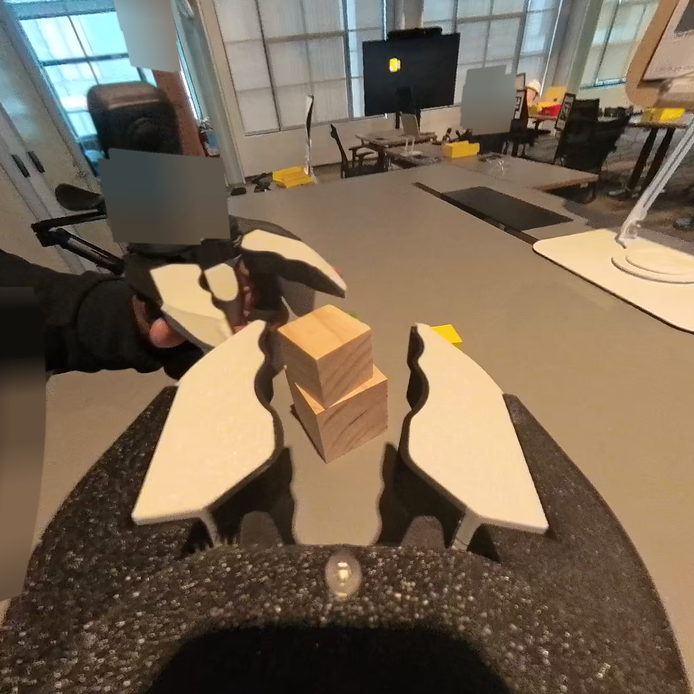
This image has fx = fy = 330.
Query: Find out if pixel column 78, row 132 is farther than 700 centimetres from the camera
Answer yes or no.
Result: no
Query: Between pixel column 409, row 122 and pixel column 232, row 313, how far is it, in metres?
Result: 3.941
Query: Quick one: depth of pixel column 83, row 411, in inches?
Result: 10.8
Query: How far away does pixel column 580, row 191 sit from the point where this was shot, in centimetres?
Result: 275.6
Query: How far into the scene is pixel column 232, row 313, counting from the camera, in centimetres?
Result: 24.0
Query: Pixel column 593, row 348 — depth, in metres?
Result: 0.282
